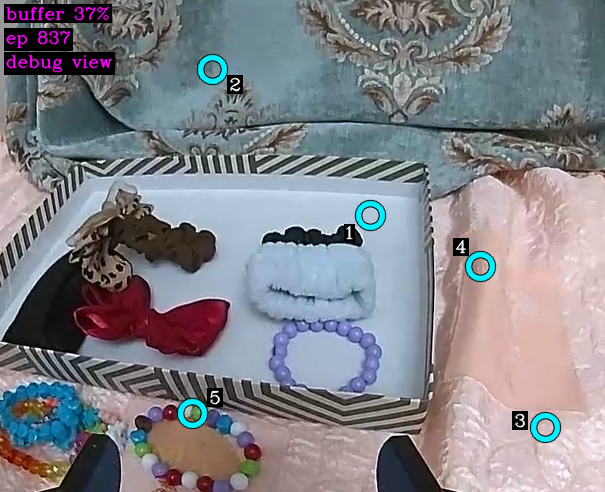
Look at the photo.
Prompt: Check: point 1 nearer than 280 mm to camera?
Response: no

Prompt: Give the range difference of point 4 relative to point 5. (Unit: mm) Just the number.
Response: 52

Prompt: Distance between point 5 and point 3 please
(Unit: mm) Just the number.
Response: 206

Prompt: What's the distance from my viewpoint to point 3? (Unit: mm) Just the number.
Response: 243

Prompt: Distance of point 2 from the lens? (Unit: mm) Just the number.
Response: 503

